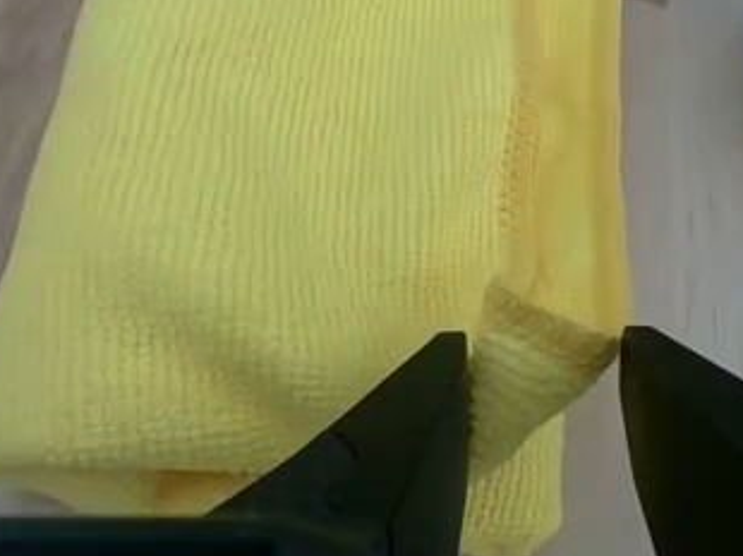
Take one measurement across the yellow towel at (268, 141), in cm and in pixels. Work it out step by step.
Actual size ≈ 9.9 cm
Opposite edges: (53, 116), (620, 182)
Size in the image = sqrt((620 - 53)^2 + (182 - 116)^2) = 571 px
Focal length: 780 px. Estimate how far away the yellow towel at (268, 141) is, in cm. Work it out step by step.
Depth = focal length * actual size / size in the image = 780 * 9.9 / 571 = 13.5 cm
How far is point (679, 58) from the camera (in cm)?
20.7
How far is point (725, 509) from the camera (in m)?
0.072
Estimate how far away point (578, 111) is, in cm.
14.9
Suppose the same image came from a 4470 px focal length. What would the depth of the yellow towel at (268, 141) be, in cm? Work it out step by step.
Depth = focal length * actual size / size in the image = 4470 * 9.9 / 571 = 77.5 cm
